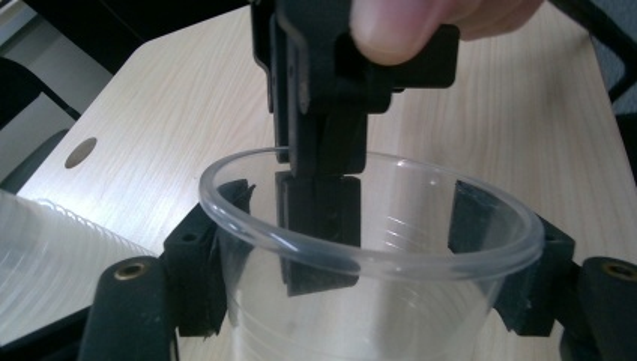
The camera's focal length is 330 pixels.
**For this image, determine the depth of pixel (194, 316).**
Around 74 millimetres.

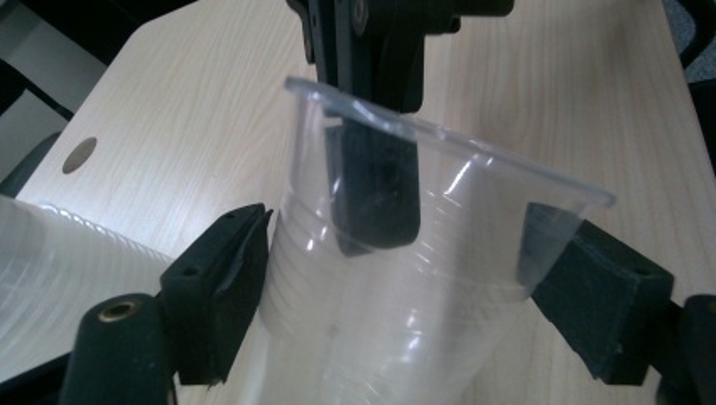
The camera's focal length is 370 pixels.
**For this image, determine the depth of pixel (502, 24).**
Around 230 millimetres.

